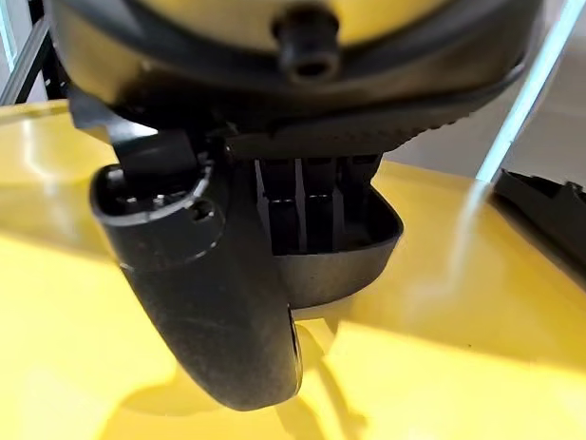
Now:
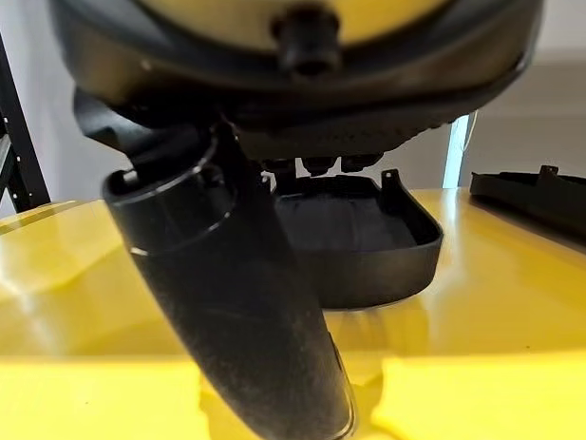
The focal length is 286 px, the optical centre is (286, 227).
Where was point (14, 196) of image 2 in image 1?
[47, 81]
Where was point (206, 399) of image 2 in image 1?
hidden
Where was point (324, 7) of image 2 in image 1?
on the gripper
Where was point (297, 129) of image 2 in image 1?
on the gripper
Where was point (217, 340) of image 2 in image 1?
on the gripper
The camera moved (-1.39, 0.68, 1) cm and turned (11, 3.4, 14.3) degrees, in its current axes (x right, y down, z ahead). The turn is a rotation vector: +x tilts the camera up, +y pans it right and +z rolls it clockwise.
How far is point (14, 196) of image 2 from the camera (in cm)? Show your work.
In image 1: (47, 81)
Lens distortion: small
With the camera's turn undone = (47, 81) rotated by (-11, -3.4, -14.3) degrees = (9, 202)
Parallax in y = 202 - 196 = 6 px, too small to triangulate
Estimated depth ~ 55.5 cm
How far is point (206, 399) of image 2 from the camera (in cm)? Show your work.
In image 1: hidden, so can't triangulate
Estimated depth ~ 11.2 cm
